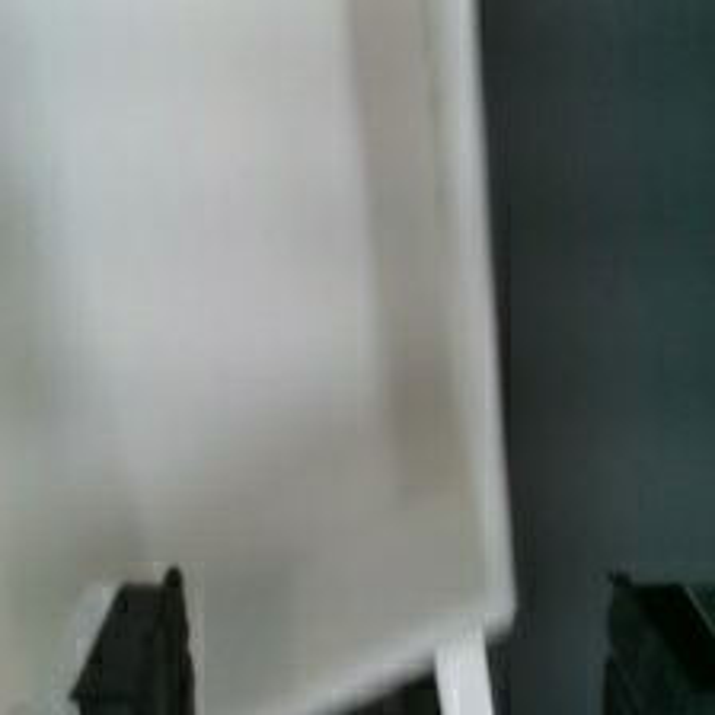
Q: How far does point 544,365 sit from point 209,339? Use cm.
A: about 14.8 cm
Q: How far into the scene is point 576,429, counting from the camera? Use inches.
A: about 9.3 in
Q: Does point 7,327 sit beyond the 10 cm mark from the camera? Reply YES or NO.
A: YES
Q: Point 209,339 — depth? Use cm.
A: about 21.2 cm
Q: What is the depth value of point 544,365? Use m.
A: about 0.229 m
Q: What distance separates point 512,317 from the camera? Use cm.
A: about 22.4 cm
